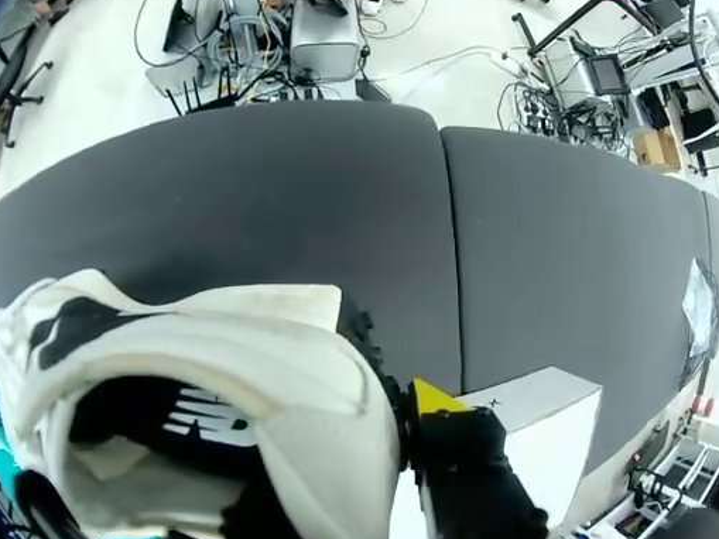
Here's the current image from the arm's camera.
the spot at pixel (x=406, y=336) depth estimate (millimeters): 326
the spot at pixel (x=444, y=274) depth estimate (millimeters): 332
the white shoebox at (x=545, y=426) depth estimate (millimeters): 246
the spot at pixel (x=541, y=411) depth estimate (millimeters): 258
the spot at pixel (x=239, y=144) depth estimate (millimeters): 300
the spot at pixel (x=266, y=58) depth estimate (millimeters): 851
